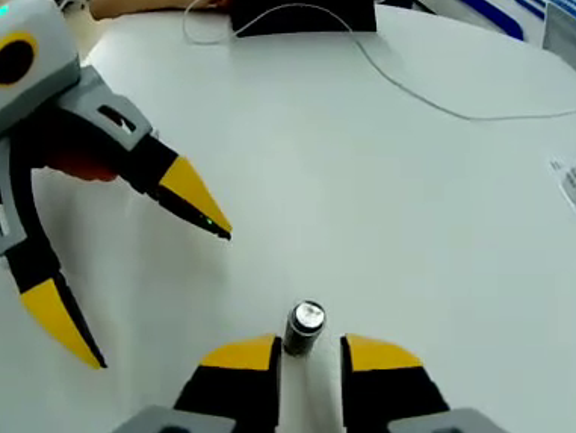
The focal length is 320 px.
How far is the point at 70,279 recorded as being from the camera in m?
0.177

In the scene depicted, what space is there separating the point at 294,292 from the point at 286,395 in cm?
6.3

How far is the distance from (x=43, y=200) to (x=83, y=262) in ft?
0.265

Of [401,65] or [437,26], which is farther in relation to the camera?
[437,26]

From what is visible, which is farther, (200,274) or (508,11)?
(508,11)

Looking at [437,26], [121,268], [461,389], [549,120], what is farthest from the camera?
[437,26]

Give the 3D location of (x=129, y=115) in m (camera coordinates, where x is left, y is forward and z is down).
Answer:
(0.090, 0.156, -0.054)

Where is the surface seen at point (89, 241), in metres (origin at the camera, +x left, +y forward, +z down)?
(0.141, 0.195, 0.021)

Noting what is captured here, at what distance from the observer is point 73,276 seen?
7.03 inches

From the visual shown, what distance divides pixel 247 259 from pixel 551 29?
141.7 cm

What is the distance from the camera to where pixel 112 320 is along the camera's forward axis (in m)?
0.167

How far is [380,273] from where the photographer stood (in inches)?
7.91

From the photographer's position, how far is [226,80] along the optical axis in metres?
0.316

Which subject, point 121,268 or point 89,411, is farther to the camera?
point 121,268

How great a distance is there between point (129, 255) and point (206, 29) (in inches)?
14.15

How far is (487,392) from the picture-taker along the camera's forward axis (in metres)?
0.152

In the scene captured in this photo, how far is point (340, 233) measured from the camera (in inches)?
8.55

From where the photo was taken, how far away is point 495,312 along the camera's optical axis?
0.185 m

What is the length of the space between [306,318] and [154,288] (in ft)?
0.352

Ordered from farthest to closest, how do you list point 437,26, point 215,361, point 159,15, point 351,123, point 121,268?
1. point 437,26
2. point 159,15
3. point 351,123
4. point 121,268
5. point 215,361

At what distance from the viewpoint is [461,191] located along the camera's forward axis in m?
0.249

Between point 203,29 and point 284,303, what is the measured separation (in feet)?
1.325

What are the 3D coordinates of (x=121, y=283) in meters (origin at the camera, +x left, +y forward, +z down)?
(0.106, 0.182, 0.045)
